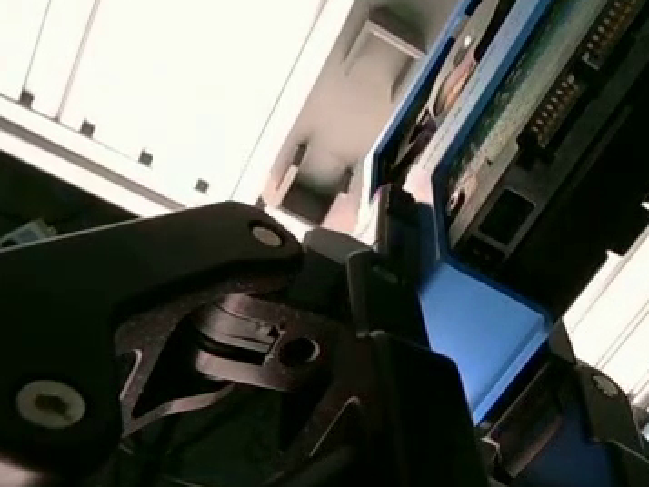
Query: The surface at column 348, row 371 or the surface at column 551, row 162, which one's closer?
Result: The surface at column 348, row 371
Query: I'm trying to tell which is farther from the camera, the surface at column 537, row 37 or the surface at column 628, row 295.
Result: The surface at column 628, row 295
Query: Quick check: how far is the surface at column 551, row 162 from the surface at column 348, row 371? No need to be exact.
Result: 5 cm
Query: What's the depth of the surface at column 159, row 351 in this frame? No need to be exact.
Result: 10 cm
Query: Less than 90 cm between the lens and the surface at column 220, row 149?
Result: Yes
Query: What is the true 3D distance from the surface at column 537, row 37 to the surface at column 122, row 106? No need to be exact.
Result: 38 cm
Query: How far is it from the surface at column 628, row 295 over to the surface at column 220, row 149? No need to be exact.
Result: 30 cm
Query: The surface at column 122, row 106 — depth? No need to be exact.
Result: 48 cm
